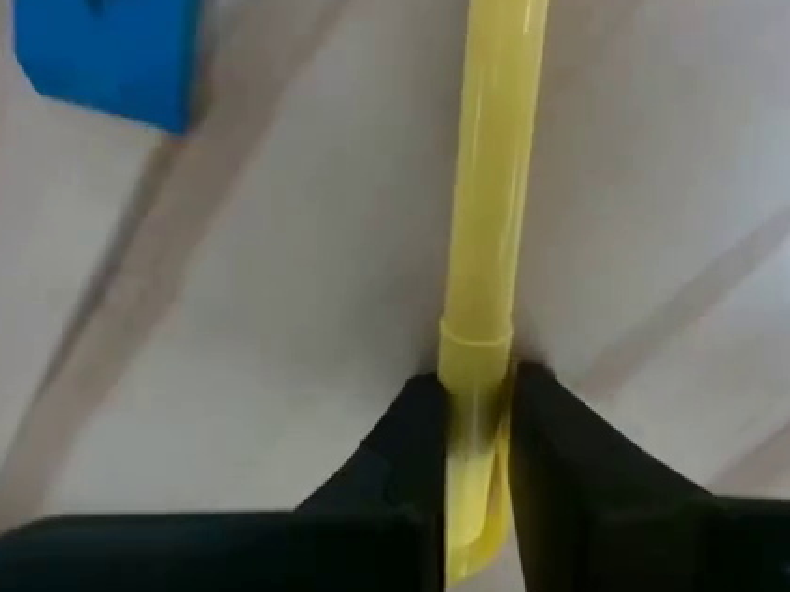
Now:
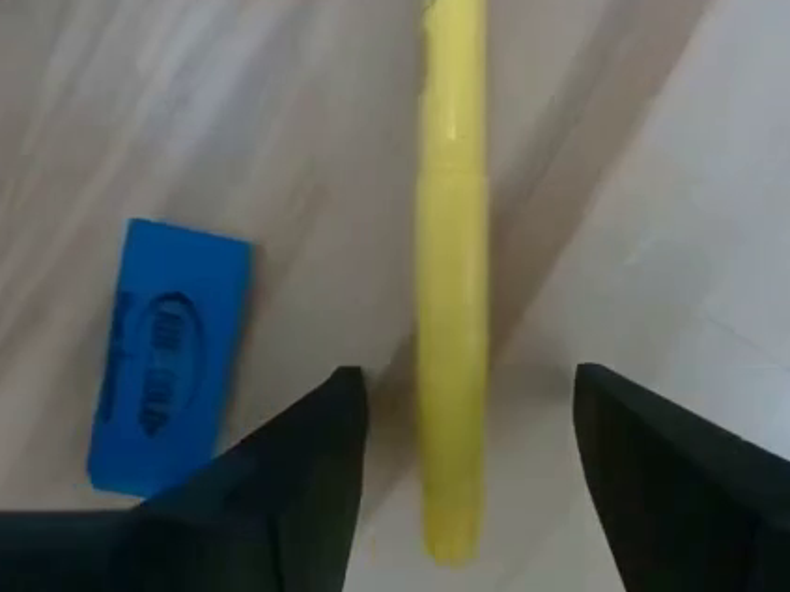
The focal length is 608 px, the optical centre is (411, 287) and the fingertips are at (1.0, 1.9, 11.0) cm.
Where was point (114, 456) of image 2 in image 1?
[46, 31]
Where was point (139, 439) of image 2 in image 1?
[77, 10]
